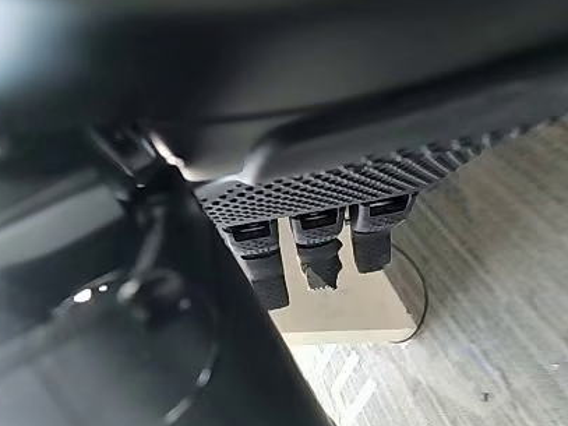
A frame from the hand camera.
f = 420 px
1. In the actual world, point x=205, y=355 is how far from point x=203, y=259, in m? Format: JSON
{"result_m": 0.014}
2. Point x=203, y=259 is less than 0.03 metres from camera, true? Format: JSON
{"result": false}
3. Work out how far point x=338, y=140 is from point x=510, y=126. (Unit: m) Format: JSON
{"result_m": 0.028}
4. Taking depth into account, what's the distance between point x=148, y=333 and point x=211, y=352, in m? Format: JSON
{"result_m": 0.010}
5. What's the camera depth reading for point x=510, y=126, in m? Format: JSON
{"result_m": 0.070}
